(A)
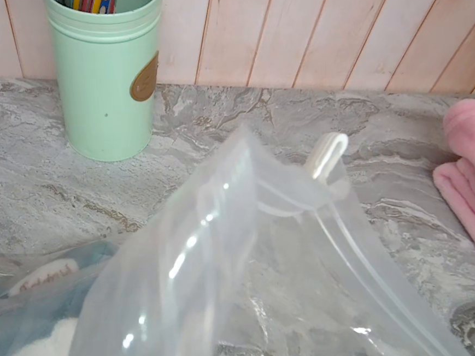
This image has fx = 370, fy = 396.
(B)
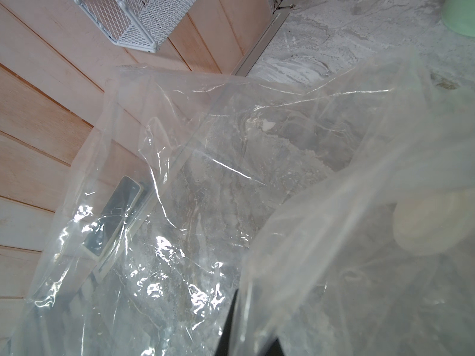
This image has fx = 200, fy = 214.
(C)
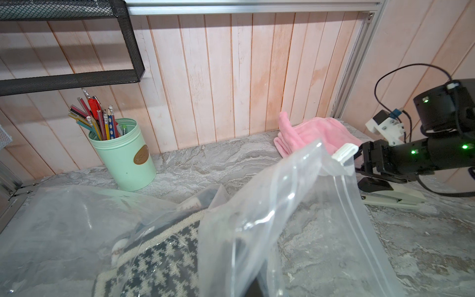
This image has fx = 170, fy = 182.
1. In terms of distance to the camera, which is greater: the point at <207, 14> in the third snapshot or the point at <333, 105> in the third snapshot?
The point at <333, 105> in the third snapshot
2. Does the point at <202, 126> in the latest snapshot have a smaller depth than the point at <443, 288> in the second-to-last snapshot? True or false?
False
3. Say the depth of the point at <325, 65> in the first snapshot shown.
56.2 cm
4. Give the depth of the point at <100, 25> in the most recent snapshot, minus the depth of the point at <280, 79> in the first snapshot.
-17.7 cm
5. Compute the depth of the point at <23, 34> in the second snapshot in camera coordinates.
24.6 cm
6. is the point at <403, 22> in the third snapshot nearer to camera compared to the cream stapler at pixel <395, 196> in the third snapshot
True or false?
False
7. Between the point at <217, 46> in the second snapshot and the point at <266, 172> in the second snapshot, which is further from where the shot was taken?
The point at <217, 46> in the second snapshot
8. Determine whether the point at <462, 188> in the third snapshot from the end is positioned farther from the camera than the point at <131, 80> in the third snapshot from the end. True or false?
True
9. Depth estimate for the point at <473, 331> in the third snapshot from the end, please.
36.8 cm
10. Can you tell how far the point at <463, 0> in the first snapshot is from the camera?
54.4 cm
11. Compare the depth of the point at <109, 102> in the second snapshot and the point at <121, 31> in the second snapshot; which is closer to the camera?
The point at <121, 31> in the second snapshot
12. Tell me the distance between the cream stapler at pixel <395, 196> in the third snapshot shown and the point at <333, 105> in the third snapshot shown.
44.3 cm
